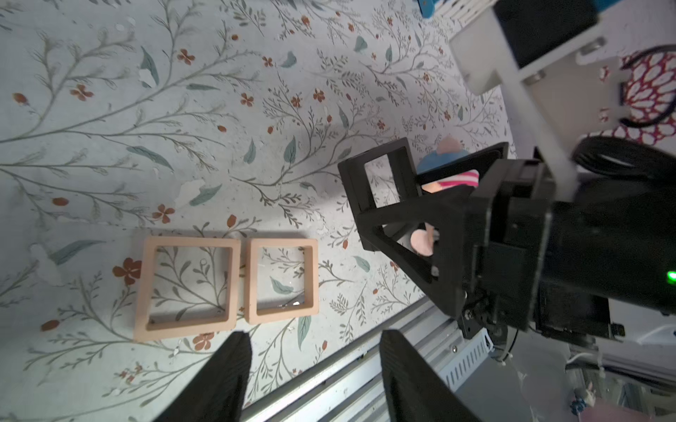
Of the spot at pixel column 295, row 246 and the spot at pixel column 402, row 341, the camera is farther from the spot at pixel column 295, row 246.
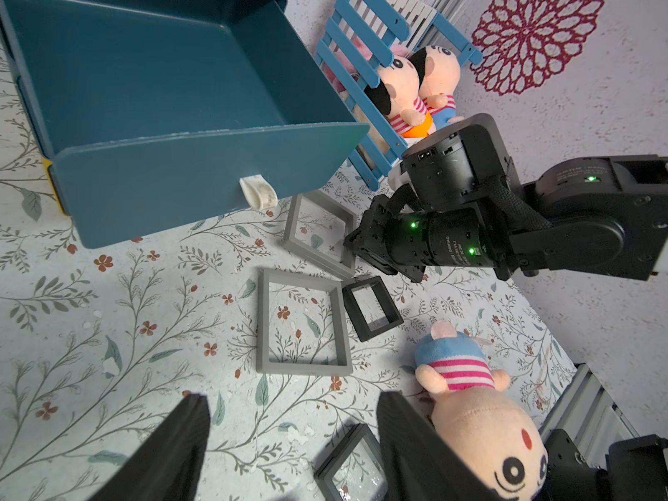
Of the spot at pixel column 437, row 316 and the spot at pixel column 243, row 224, the camera is farther from the spot at pixel column 437, row 316.
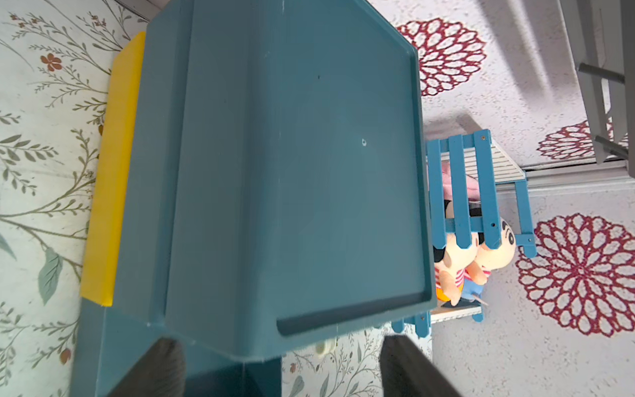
Of the spot at pixel column 236, row 22 and the spot at pixel column 595, row 169, the camera is farther from the spot at pixel column 595, row 169.
